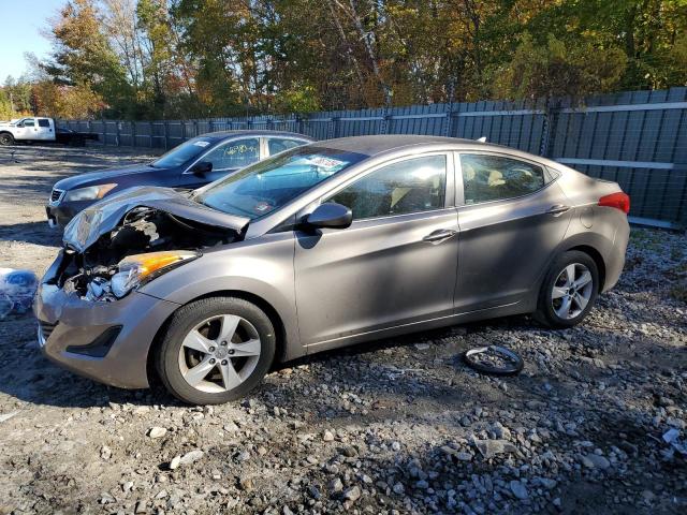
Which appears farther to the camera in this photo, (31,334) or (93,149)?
(93,149)

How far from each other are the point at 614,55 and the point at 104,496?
10.3m

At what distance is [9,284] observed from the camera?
466cm

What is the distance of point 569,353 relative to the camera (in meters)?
3.92

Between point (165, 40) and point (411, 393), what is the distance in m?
42.4

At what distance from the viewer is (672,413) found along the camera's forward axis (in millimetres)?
3104

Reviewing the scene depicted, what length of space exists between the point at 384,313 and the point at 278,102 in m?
19.0

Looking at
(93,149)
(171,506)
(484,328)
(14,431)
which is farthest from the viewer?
(93,149)

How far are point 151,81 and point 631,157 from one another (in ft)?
134

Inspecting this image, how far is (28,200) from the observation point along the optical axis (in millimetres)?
10992

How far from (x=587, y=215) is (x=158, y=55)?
4071 centimetres

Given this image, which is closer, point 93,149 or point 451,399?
point 451,399

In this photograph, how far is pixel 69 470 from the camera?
8.44ft

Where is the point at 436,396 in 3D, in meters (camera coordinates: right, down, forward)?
(0.58, 0.88, 3.28)

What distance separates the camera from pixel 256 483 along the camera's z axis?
2486 mm

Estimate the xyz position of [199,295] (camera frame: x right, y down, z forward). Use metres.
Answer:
(-0.81, 0.21, 2.92)

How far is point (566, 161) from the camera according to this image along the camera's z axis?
9.33m

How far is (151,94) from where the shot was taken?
39.1 metres

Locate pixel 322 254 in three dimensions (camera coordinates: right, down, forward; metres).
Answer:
(-0.13, -0.02, 3.25)

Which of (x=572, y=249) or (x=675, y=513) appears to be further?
(x=572, y=249)

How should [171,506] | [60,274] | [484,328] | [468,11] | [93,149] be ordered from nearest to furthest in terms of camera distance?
1. [171,506]
2. [60,274]
3. [484,328]
4. [468,11]
5. [93,149]

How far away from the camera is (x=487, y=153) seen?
3961 mm

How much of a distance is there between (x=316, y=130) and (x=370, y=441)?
16.3m
